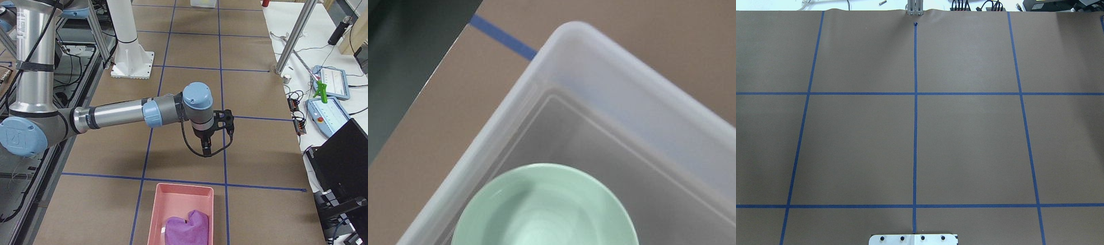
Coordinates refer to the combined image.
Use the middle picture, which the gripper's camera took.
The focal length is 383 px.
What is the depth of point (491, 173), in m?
0.305
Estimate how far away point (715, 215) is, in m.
0.304
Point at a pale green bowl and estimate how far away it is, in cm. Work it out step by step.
Position in the image: (543, 241)
Endpoints: (453, 235), (636, 235)
Span in the image = 636 - 453 = 183 px
Actual span ≈ 12.8 cm
Distance from the camera = focal length × actual span / span in the image = 383 × 12.8 / 183 = 26.8 cm
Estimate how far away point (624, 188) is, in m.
0.306
